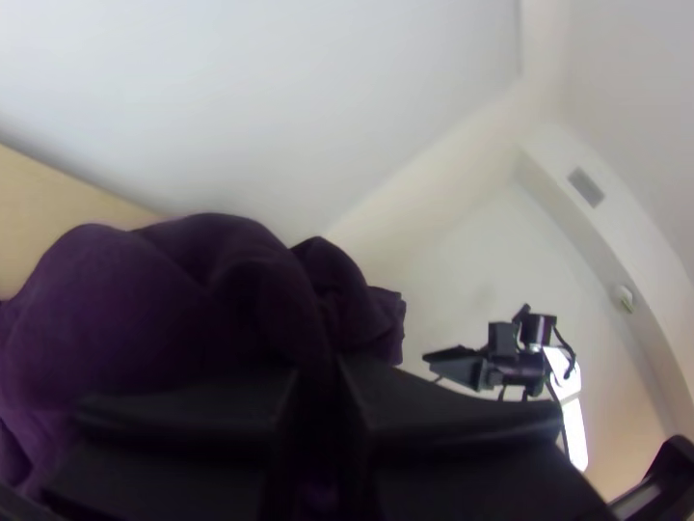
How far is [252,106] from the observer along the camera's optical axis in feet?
2.290

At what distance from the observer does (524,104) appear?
53.58 inches

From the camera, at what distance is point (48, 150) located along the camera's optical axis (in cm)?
44.7

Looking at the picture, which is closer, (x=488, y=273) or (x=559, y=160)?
(x=559, y=160)

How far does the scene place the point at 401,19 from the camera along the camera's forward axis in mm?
700

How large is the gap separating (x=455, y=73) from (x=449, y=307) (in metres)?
1.406

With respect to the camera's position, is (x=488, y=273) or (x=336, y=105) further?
(x=488, y=273)

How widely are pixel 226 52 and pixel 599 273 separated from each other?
2216 mm

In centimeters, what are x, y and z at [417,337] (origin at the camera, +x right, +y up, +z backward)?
(44.9, -47.6, -201.7)

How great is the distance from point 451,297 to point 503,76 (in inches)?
52.39

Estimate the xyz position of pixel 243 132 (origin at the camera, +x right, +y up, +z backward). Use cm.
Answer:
(-24.8, 31.4, -74.1)

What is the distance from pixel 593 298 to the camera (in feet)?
5.573

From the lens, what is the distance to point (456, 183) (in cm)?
159.9

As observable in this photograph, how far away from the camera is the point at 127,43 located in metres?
0.414

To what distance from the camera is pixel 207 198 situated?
0.834 metres

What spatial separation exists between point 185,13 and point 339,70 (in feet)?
1.371

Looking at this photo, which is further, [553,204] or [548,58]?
[553,204]
